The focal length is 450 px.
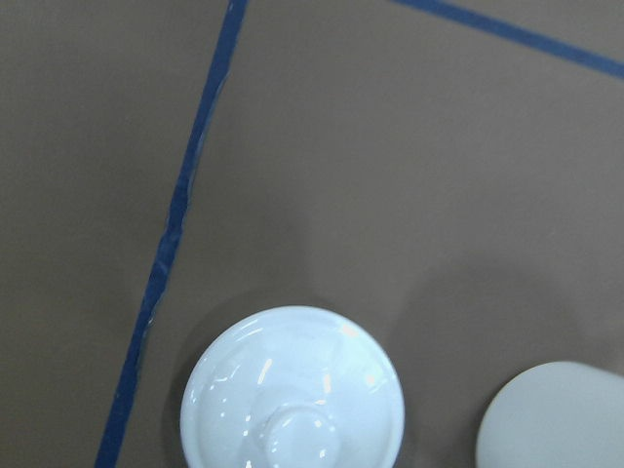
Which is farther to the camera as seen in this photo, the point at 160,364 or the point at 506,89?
the point at 506,89

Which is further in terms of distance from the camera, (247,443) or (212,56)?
(212,56)

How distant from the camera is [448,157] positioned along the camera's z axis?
0.822ft

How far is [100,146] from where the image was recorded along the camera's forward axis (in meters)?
0.229

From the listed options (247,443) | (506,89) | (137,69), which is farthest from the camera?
(506,89)

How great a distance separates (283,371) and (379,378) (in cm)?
4.7

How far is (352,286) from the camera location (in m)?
0.240

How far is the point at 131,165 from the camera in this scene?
0.754 feet

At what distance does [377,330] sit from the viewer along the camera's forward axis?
0.789 feet

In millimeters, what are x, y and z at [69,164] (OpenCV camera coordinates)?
(-121, -36, 226)

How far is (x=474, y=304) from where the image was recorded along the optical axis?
24.8 cm

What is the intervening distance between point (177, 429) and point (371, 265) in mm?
128

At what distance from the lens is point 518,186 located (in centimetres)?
25.5

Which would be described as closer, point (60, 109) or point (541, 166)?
point (60, 109)

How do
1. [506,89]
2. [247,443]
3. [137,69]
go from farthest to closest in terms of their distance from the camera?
[506,89]
[137,69]
[247,443]

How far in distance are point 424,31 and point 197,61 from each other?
0.126 m

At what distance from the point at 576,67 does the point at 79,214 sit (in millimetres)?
287

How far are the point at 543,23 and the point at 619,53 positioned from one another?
0.051 meters

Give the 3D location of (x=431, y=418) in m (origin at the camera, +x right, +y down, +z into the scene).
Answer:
(0.064, 0.097, 0.241)

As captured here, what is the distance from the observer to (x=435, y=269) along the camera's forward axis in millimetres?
246

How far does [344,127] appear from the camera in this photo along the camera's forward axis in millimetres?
245

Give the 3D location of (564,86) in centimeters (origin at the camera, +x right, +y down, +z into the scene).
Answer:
(14.6, -8.7, 26.1)

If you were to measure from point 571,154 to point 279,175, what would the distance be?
169 mm
